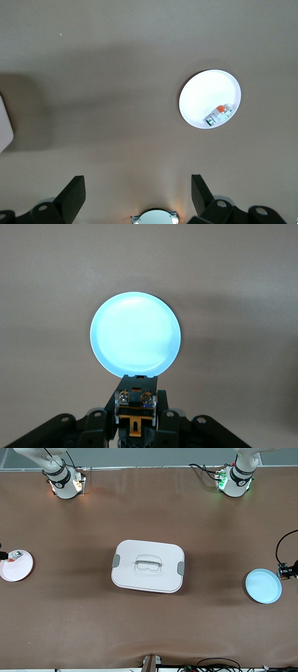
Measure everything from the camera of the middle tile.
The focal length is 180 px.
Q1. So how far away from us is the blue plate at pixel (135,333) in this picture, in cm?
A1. about 38.3 centimetres

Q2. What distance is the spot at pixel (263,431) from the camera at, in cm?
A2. about 43.3 centimetres

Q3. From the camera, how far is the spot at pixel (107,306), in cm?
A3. about 36.7 centimetres

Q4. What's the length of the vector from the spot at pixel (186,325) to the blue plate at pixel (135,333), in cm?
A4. about 10.8 centimetres

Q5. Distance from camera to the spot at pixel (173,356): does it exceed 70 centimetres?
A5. no

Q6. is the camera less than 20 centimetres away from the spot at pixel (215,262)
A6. no

